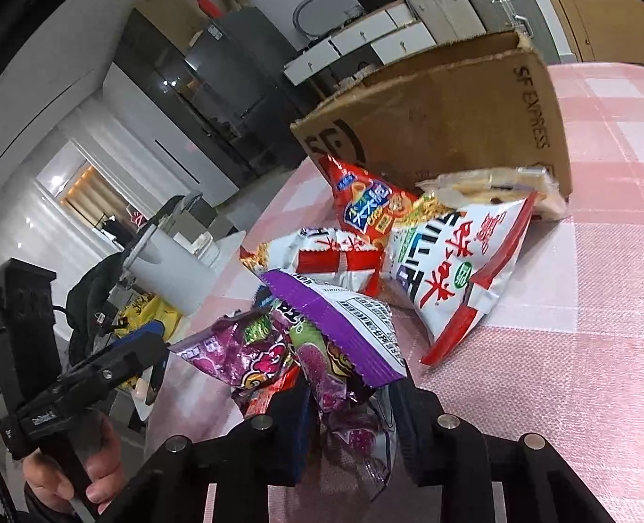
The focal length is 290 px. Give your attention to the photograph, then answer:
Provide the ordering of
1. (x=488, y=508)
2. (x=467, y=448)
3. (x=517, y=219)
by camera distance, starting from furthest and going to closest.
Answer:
(x=517, y=219) > (x=467, y=448) > (x=488, y=508)

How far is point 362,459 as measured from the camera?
0.103 m

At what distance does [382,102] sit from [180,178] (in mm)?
3630

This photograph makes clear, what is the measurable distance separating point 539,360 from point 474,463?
0.272 feet

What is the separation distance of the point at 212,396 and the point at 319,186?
310 mm

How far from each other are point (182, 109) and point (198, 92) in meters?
0.344

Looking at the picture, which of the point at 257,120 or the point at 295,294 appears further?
the point at 257,120

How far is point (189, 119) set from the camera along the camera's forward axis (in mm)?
2474

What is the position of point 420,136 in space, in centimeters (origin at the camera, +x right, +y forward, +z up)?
(6.3, 17.4, 8.6)

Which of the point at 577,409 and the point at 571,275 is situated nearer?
the point at 577,409

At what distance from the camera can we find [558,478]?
39 mm

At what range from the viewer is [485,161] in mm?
160

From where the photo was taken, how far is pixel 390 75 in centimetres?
28.5

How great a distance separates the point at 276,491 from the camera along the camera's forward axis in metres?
0.140

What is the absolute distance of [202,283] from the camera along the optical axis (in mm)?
759

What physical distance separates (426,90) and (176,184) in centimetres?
367.7

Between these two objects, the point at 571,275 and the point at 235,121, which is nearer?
the point at 571,275

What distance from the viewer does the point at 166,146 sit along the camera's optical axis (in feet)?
9.349

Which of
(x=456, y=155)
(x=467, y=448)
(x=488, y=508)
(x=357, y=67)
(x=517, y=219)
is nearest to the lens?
(x=488, y=508)

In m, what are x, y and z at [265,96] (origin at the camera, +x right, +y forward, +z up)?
(-0.476, 2.004, 1.317)

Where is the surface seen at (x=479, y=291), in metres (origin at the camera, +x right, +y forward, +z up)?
(0.070, 0.115, -0.012)

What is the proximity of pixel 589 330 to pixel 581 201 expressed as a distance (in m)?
0.100

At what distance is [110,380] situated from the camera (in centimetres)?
12.7
